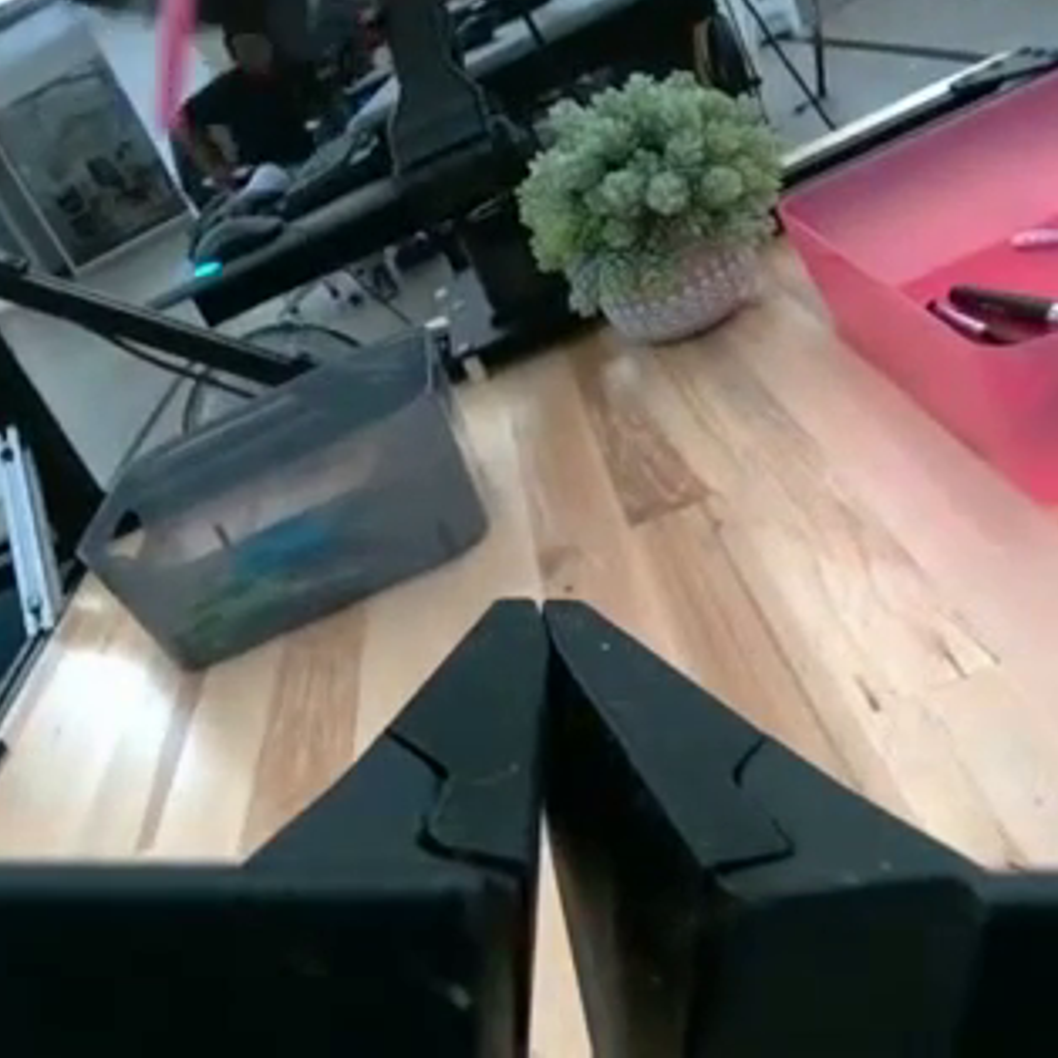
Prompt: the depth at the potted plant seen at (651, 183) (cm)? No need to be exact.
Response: 56 cm

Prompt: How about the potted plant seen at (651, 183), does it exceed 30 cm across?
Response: no

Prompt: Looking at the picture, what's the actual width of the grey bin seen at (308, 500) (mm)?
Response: 188 mm

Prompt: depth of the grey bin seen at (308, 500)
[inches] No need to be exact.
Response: 21 in

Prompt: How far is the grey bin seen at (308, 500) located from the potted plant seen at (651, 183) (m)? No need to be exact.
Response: 0.24 m

